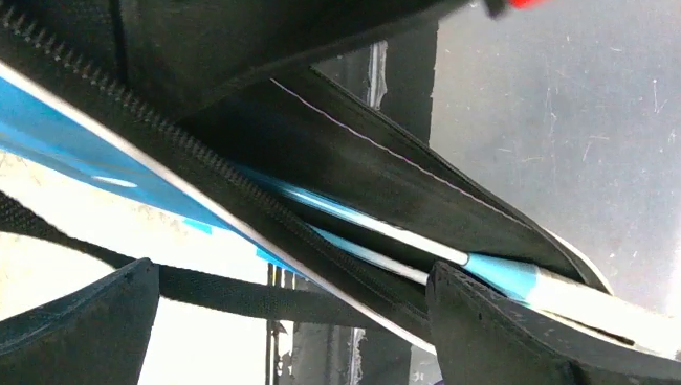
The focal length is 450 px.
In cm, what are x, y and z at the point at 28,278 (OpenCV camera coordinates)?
(-18.9, 5.2, 25.8)

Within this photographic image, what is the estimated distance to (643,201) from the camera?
48.7cm

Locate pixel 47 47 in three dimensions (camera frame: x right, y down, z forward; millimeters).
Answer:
(-61, -30, 90)

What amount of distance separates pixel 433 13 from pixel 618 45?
0.437 meters

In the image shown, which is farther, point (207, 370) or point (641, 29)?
point (641, 29)

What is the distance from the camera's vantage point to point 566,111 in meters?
0.418

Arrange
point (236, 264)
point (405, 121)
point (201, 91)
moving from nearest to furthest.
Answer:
point (201, 91) → point (236, 264) → point (405, 121)

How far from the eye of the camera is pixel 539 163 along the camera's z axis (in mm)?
413

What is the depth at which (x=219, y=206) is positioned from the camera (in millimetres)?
120

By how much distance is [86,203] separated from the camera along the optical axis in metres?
0.266

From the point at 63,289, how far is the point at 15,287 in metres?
0.026

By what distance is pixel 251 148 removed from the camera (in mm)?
134

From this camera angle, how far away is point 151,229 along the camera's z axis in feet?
0.934

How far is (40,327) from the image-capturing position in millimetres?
83

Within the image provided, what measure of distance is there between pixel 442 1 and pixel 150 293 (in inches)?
4.49

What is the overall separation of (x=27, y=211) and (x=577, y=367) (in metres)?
0.288

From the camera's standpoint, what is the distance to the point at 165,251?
11.45 inches

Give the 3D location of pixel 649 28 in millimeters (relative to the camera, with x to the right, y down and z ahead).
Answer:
(287, -152, 445)

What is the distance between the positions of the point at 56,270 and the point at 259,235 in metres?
0.207

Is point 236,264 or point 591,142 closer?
point 236,264

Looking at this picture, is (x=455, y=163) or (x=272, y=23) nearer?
(x=272, y=23)

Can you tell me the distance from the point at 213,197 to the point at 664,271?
0.576 metres

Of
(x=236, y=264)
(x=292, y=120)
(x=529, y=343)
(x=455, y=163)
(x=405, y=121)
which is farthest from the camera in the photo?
(x=455, y=163)
